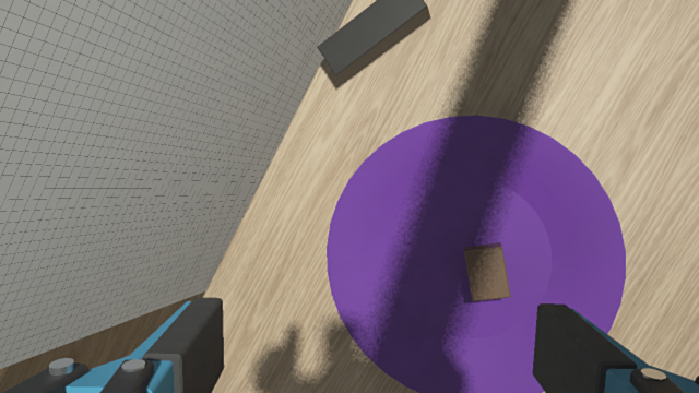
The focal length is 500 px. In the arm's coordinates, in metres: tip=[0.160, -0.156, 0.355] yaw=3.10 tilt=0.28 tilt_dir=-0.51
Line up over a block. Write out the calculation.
Block: pixel (487, 272)
Going straight down, the gripper lands at: (444, 236)
Error right in the image: about 0.040 m
Error up in the image: about -0.025 m
Image right, in the arm's axes = (cos(yaw), sin(yaw)) = (cos(3.10), sin(3.10)) = (-0.999, 0.042)
Image up, in the arm's axes = (-sin(yaw), cos(yaw)) = (-0.042, -0.999)
Move = error right * image right + error up * image up = 0.040 * (-0.999, 0.042) + (-0.025) * (-0.042, -0.999) = (-0.039, 0.027) m
Goal = tip + move = (0.160, -0.156) + (-0.039, 0.027) = (0.121, -0.129) m
Distance to move = sqrt((-0.039)^2 + 0.027^2) = 0.047 m
Already lined up (within 0.02 m)? 0.047 >= 0.02, so no
